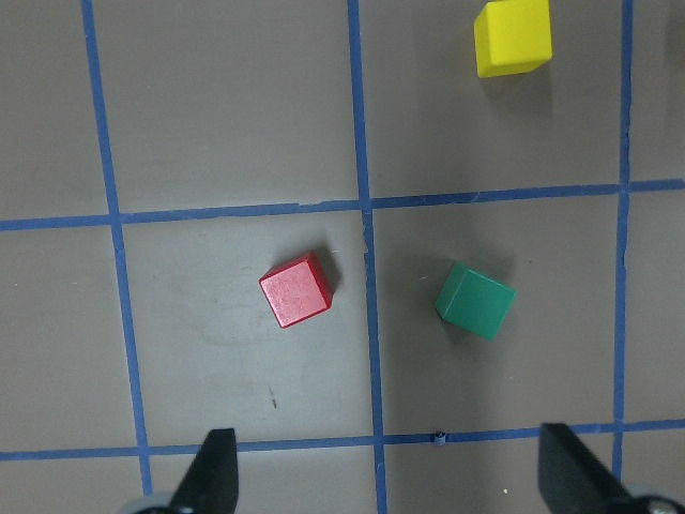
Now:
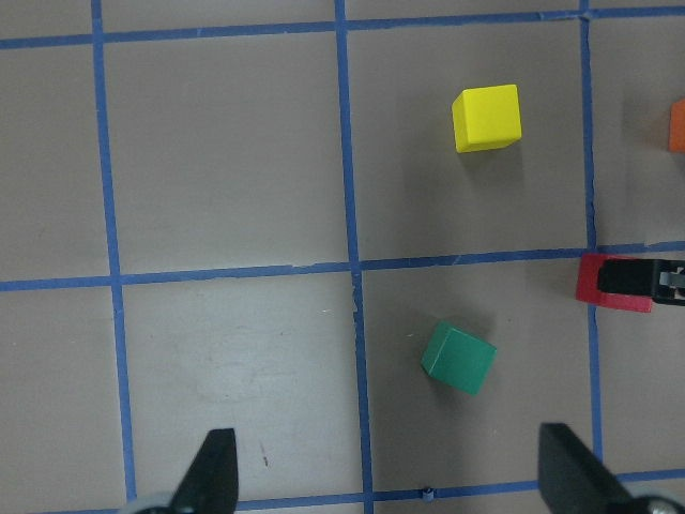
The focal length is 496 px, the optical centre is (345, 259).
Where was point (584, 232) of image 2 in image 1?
[617, 166]
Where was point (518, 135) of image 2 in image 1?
[548, 56]
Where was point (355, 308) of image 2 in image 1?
[366, 249]
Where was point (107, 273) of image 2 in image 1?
[106, 212]
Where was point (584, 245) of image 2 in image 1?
[617, 181]
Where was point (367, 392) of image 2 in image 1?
[378, 336]
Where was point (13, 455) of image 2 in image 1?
[23, 395]
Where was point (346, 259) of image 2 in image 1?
[355, 197]
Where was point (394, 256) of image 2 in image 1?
[407, 193]
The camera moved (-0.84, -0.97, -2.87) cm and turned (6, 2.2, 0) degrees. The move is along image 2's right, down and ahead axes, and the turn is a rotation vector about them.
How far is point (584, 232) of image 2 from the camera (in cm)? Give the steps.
In image 1: (617, 166)
Lens distortion: small
With the camera's turn undone = (617, 166) rotated by (-6, -2.2, 0) degrees = (589, 220)
Shift in y = 220 - 232 = -12 px
Pixels from centre = 220 - 259 = -39 px
Depth = (focal length * move down - pixels from centre * move ahead) / shift = (496 * (-0.97) - (-39) * (-2.87)) / (-12) = (-481.12 - 111.93) / (-12) = -593.05 / (-12) = 49.4 cm
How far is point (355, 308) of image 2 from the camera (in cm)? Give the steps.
In image 1: (366, 249)
Lens distortion: small
With the camera's turn undone = (366, 249) rotated by (-6, -2.2, 0) degrees = (347, 301)
Shift in x = 347 - 355 = -8 px, too small to triangulate
Estimated depth: about 50.1 cm
